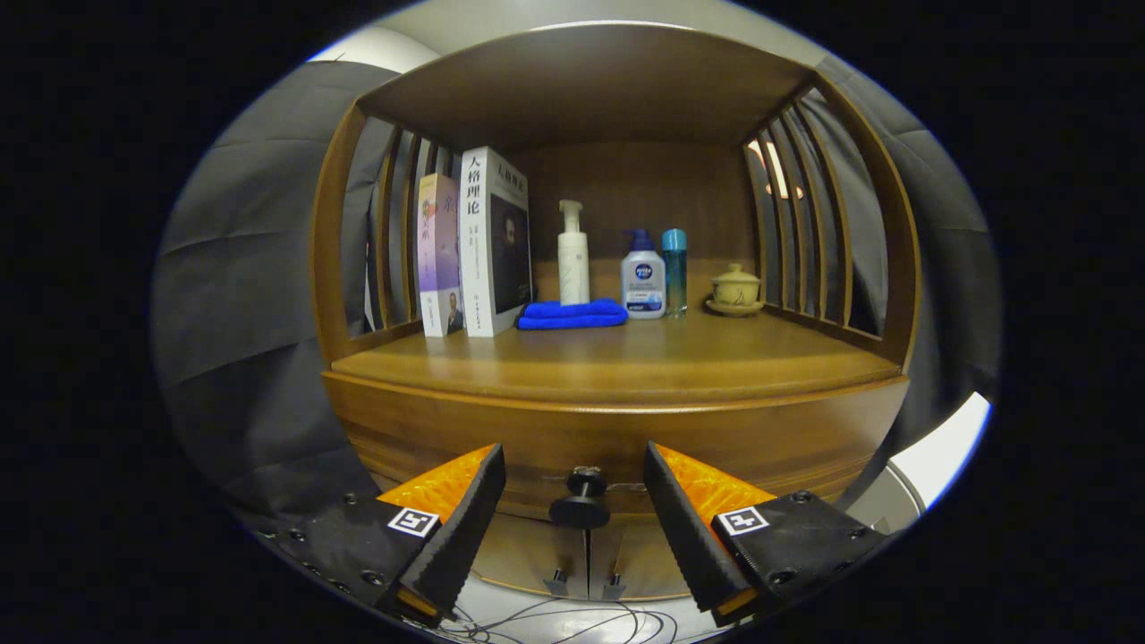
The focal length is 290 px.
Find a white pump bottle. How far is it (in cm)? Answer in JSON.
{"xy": [570, 240], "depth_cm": 39.2}
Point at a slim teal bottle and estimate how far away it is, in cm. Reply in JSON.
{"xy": [674, 242], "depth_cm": 37.5}
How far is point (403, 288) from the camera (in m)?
0.348
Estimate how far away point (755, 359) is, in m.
0.206
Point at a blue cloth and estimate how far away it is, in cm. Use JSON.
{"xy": [597, 314], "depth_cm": 35.1}
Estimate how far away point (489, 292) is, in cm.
31.7
